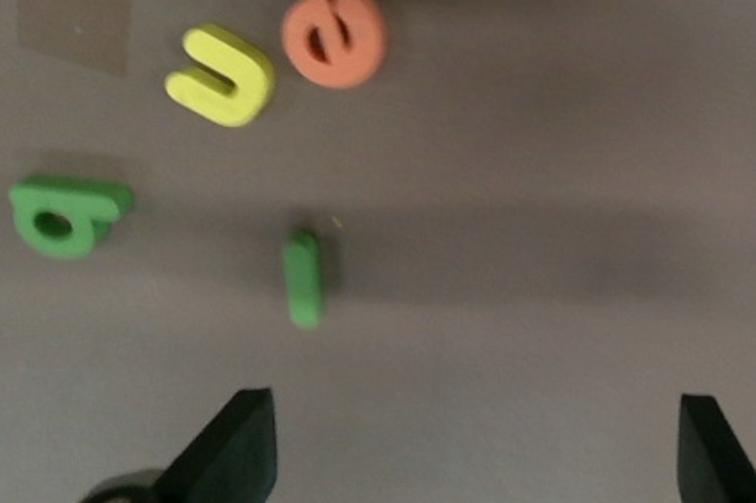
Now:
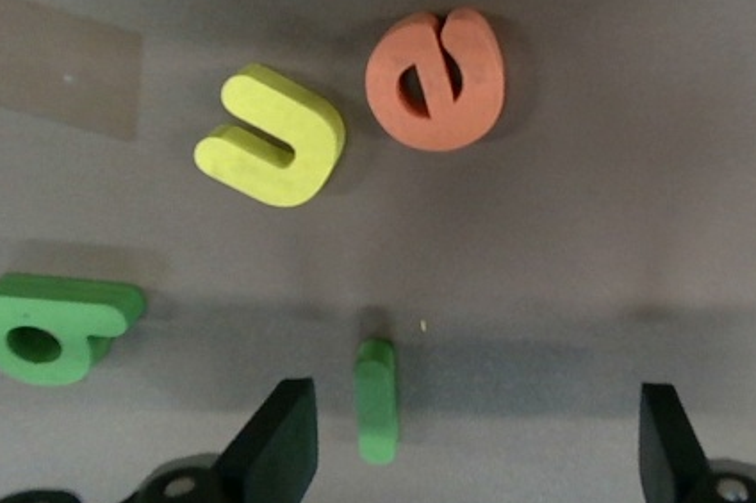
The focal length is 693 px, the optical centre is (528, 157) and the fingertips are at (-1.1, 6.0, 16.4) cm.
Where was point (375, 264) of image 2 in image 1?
[298, 171]
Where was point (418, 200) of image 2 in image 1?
[327, 124]
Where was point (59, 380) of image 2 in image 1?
[71, 254]
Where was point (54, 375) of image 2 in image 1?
[67, 250]
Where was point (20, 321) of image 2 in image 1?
[43, 208]
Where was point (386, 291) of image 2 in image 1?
[307, 192]
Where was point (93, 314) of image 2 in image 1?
[95, 204]
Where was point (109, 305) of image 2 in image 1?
[107, 198]
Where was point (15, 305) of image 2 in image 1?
[39, 196]
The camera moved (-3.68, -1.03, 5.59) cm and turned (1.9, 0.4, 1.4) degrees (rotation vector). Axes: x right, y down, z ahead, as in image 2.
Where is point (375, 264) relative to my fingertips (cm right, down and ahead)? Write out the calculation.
Same point in image 1: (298, 171)
Lens distortion: small
Corrected for the turn = (298, 171) rotated by (-1.9, -0.4, -1.4) degrees = (293, 200)
Parallax in x = 293 - 375 = -82 px
Pixels from centre = 293 - 528 = -235 px
Depth = (focal length * move right - pixels from centre * move ahead) / parallax = (693 * (-3.68) - (-235) * 5.59) / (-82) = (-2550.24 - (-1313.65)) / (-82) = -1236.59 / (-82) = 15.1 cm
Right of the camera = (x - centre x) * depth / focal length = (375 - 528) * 15.1 / 693 = -3.3 cm
Down from the camera = (y - centre y) * depth / focal length = (264 - 157) * 15.1 / 693 = 2.3 cm
From the fingertips = (right, down, depth) - fingertips = (-3.3, 2.3, 15.1) - (-1.1, 6.0, 16.4) = (-2.2, -3.7, -1.3) cm
Is that point where the fingertips would close? no
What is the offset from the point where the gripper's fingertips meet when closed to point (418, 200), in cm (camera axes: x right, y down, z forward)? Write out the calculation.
Same point in image 1: (327, 124)
Lens distortion: small
Corrected for the turn = (327, 124) rotated by (-1.9, -0.4, -1.4) degrees = (321, 152)
Parallax in x = 321 - 418 = -97 px
Pixels from centre = 321 - 528 = -207 px
Depth = (focal length * move right - pixels from centre * move ahead) / parallax = (693 * (-3.68) - (-207) * 5.59) / (-97) = (-2550.24 - (-1157.13)) / (-97) = -1393.11 / (-97) = 14.4 cm
Right of the camera = (x - centre x) * depth / focal length = (418 - 528) * 14.4 / 693 = -2.3 cm
Down from the camera = (y - centre y) * depth / focal length = (200 - 157) * 14.4 / 693 = 0.9 cm
From the fingertips = (right, down, depth) - fingertips = (-2.3, 0.9, 14.4) - (-1.1, 6.0, 16.4) = (-1.2, -5.1, -2.0) cm
Is that point where the fingertips would close? no
